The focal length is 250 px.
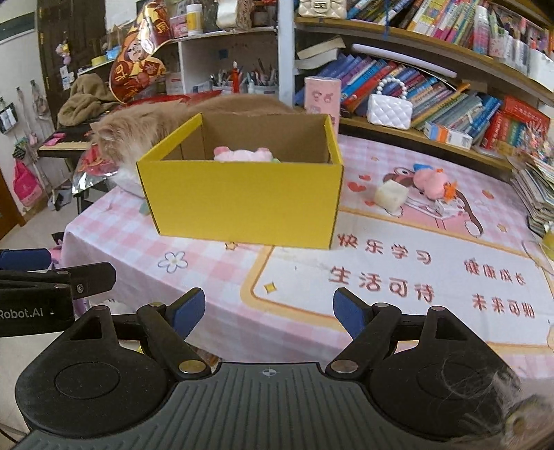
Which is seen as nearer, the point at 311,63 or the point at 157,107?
the point at 157,107

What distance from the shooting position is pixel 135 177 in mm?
482

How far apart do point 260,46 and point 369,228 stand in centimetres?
87.9

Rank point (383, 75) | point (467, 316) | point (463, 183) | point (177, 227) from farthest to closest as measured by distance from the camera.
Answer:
point (383, 75) > point (463, 183) > point (177, 227) > point (467, 316)

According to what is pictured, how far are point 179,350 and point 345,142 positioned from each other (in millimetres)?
638

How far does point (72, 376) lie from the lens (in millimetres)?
42

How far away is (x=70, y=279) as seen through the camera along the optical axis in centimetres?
10.6

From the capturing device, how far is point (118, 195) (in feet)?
1.440

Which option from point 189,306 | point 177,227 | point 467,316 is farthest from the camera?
point 177,227

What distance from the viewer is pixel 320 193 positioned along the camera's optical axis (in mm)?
268

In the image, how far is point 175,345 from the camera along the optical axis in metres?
0.065

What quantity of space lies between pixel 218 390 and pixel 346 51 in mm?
810

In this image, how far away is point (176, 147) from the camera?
360mm

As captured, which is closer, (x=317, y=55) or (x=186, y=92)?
(x=317, y=55)

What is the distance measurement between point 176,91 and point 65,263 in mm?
760

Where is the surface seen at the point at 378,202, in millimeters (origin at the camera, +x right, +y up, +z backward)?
(180, 45, -392)

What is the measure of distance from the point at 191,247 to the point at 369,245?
0.770 feet

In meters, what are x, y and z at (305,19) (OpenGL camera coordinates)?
(0.099, 0.550, -0.504)

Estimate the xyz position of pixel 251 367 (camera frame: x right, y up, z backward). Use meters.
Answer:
(-0.004, -0.033, -0.056)

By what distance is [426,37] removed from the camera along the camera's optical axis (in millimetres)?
418

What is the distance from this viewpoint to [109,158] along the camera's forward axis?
0.466 m

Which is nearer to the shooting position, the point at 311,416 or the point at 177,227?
the point at 311,416

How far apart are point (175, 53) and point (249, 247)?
3.015 feet
